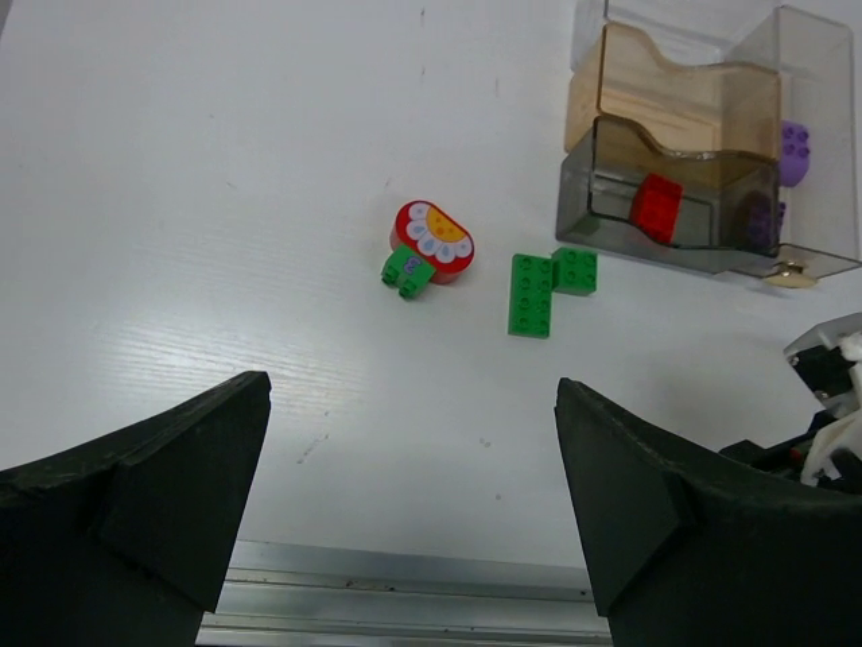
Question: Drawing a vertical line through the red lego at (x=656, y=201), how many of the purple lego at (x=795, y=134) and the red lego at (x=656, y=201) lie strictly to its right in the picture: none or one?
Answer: one

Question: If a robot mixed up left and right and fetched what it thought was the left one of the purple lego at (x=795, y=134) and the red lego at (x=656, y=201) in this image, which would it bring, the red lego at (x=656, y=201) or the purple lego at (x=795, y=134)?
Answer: the purple lego

